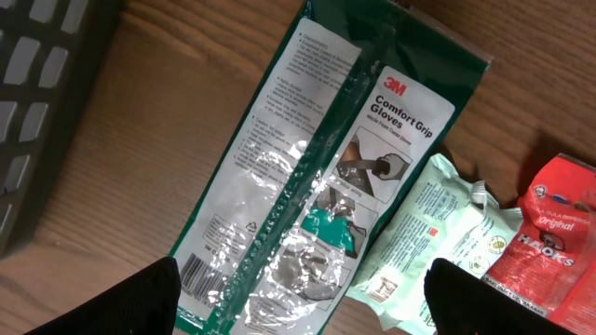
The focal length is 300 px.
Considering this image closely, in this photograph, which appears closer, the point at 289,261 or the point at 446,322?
the point at 446,322

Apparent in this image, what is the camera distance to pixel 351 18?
0.21 m

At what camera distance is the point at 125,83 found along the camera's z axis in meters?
0.23

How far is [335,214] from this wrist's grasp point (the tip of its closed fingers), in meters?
0.13

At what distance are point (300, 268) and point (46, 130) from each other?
0.667 feet

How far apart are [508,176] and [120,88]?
0.31 m

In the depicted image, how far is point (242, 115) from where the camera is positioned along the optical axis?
0.23m

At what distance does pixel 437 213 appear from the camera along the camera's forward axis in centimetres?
21.2

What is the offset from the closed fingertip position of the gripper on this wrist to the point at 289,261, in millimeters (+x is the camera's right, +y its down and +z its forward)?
(-8, 37, 134)

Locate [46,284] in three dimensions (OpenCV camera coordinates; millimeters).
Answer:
(-220, 101, 258)

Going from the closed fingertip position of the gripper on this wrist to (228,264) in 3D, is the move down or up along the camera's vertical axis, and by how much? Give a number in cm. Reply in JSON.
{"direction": "down", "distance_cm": 4.1}

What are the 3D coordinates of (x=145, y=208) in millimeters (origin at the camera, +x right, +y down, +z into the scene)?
(-126, 33, 246)

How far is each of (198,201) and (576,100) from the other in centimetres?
29.5

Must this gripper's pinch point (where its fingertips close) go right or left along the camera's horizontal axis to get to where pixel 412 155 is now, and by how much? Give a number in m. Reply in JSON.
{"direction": "right", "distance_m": 0.082}

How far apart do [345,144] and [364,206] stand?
0.05 meters

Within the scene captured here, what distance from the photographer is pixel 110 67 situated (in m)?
0.23

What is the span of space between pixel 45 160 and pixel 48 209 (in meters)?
0.06

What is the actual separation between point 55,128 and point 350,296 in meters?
0.25

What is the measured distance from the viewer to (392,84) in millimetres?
212

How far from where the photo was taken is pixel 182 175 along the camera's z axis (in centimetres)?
24.1

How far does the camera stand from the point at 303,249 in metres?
0.23

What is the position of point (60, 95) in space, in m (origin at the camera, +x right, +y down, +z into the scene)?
(-0.161, -0.049, 0.201)

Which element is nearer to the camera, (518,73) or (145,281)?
(145,281)

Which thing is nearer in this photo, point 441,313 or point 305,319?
point 441,313

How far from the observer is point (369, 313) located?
9.77 inches
